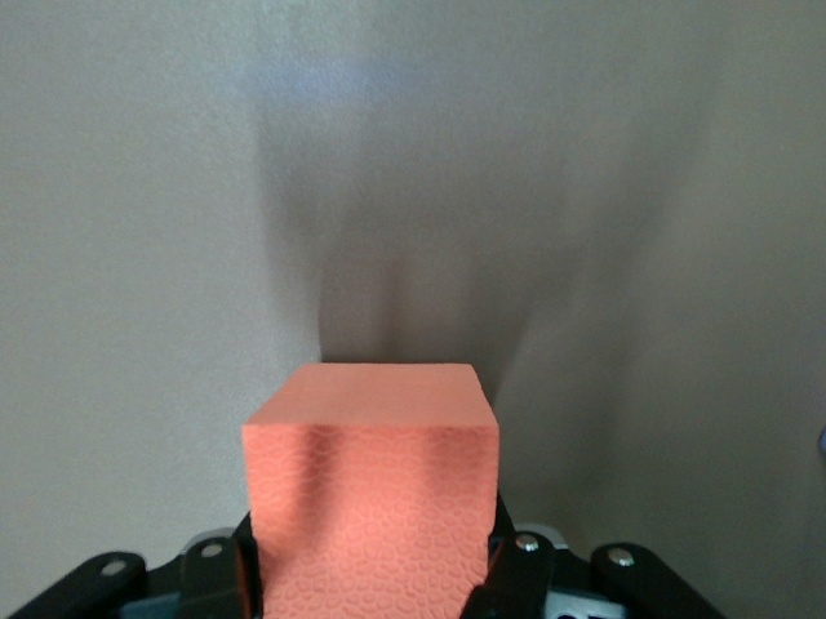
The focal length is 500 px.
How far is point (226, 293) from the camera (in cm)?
17.7
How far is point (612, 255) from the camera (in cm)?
18.0
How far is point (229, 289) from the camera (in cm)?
17.6
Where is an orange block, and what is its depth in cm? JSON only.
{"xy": [374, 458], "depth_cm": 11.2}
